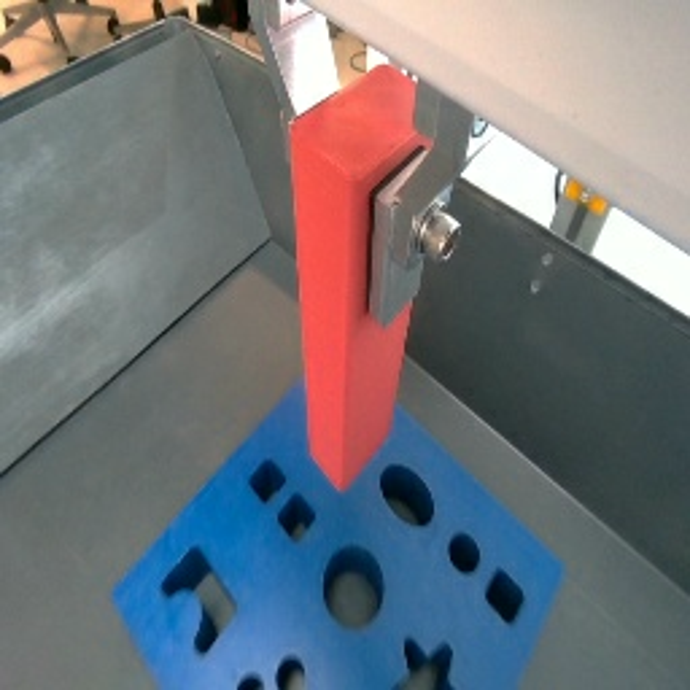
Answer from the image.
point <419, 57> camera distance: 8 centimetres
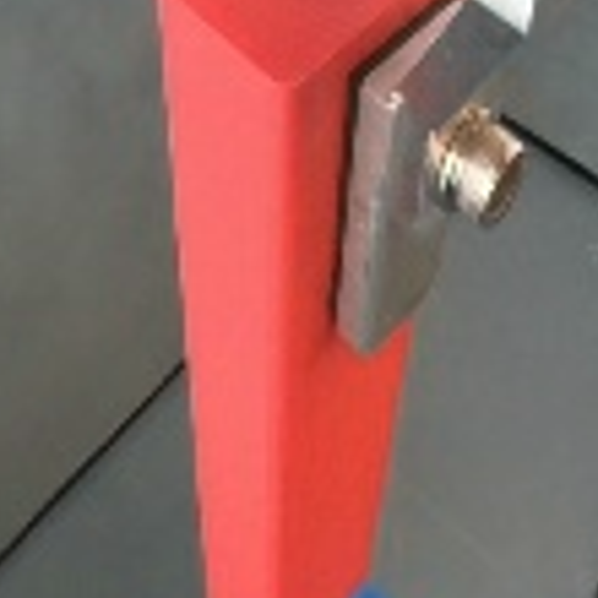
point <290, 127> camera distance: 11 centimetres
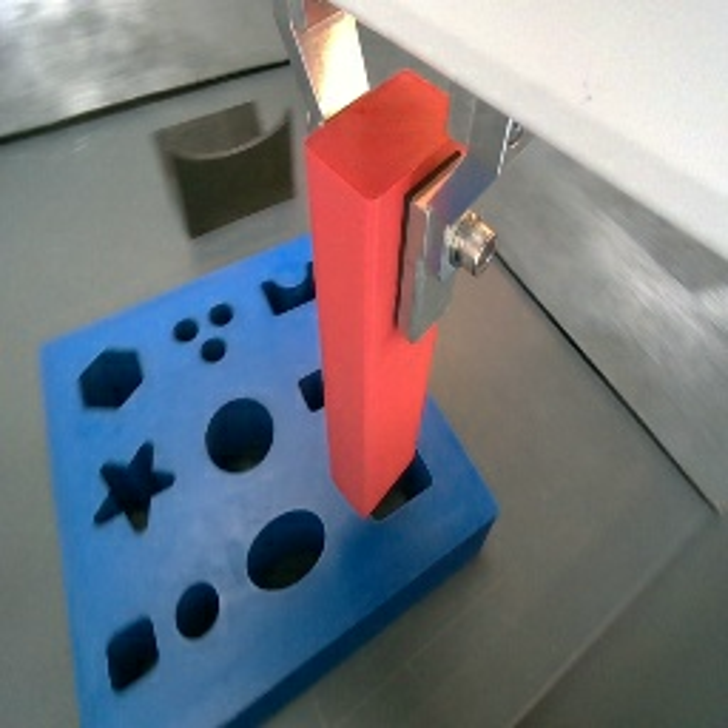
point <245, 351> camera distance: 32 centimetres
